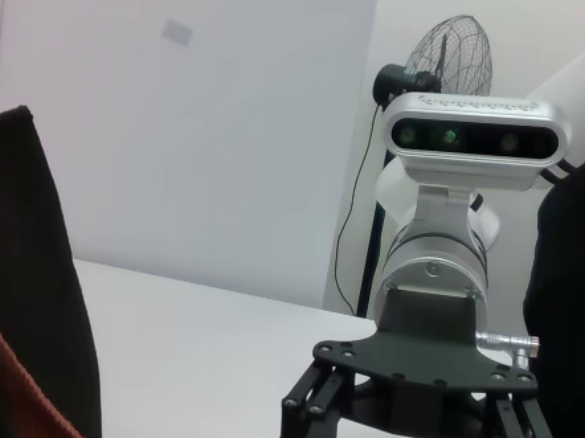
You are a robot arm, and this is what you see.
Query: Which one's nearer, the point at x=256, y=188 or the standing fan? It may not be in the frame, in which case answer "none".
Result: The point at x=256, y=188
